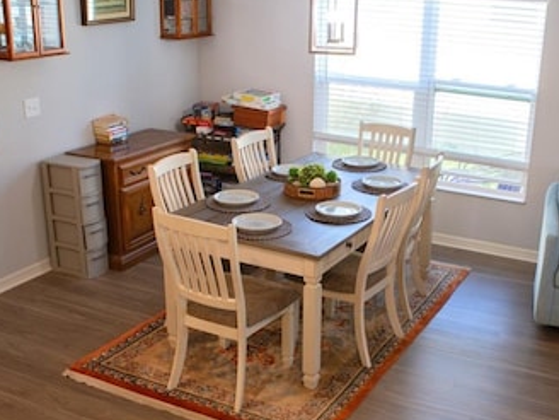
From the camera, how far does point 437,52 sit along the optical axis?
5504 mm

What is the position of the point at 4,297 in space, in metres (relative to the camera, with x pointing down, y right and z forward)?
(0.58, -1.80, 4.92)

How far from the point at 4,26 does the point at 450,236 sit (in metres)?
3.58

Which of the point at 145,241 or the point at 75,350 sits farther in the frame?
the point at 145,241

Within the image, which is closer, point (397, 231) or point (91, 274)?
point (397, 231)

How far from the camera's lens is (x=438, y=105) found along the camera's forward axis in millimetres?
5619

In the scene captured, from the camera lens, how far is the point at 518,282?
5.07 metres

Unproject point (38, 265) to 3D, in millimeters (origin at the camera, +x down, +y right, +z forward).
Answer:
(395, -1687, 5248)

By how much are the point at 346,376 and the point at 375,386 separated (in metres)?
0.18

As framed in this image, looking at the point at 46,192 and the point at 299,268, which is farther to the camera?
the point at 46,192

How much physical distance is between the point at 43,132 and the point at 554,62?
12.1 ft

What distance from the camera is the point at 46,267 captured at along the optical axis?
5.31 m

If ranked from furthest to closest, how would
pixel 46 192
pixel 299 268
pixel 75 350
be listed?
pixel 46 192, pixel 75 350, pixel 299 268

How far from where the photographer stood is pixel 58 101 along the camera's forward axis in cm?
519

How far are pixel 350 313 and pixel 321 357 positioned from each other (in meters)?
0.69

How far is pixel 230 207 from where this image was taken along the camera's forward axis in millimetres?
4103

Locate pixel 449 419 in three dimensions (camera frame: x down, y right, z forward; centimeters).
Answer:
(107, 87, 351)

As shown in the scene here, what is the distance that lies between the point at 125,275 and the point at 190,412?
1.82 metres

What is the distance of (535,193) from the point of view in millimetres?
5318

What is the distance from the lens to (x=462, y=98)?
18.1ft

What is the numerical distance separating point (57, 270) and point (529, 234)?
11.8ft

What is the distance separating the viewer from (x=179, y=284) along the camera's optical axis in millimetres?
3647

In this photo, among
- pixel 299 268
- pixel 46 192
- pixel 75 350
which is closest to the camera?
pixel 299 268
